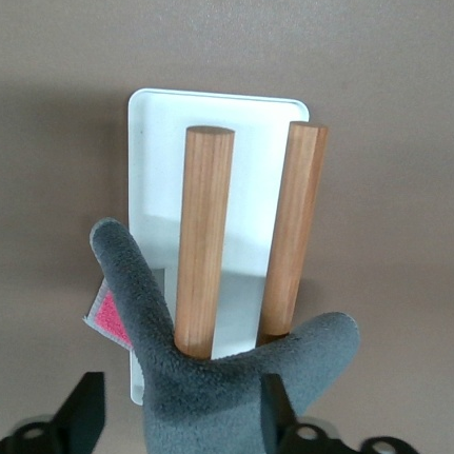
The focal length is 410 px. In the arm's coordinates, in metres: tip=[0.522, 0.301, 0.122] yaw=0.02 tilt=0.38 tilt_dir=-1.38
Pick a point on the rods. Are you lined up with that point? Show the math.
Rods: at (205, 233)
Spot straight below the gripper: (183, 391)
Offset right in the image ≈ 0.010 m
Offset up in the image ≈ 0.073 m
Image right, in the arm's axes = (cos(yaw), sin(yaw)) = (cos(0.02), sin(0.02)) = (1.000, 0.020)
Image up, in the arm's axes = (-sin(yaw), cos(yaw)) = (-0.020, 1.000)
Move = offset right * image right + offset up * image up = 0.010 * (1.000, 0.020) + 0.073 * (-0.020, 1.000) = (0.009, 0.073) m
New position = tip + move = (0.522, 0.301) + (0.009, 0.073) = (0.531, 0.374) m
Distance to move = sqrt(0.009^2 + 0.073^2) = 0.074 m
Lined up (within 0.02 m)? 0.074 >= 0.02, so no
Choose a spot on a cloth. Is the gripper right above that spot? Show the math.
Cloth: at (227, 391)
Spot straight below the gripper: (183, 391)
Offset right in the image ≈ 0.016 m
Offset up in the image ≈ 0.010 m
Image right, in the arm's axes = (cos(yaw), sin(yaw)) = (cos(0.02), sin(0.02)) = (1.000, 0.020)
Image up, in the arm's axes = (-sin(yaw), cos(yaw)) = (-0.020, 1.000)
Move = offset right * image right + offset up * image up = 0.016 * (1.000, 0.020) + 0.010 * (-0.020, 1.000) = (0.016, 0.010) m
New position = tip + move = (0.522, 0.301) + (0.016, 0.010) = (0.538, 0.311) m
Distance to move = sqrt(0.016^2 + 0.010^2) = 0.019 m
Lined up (within 0.02 m)? 0.019 < 0.02, so yes
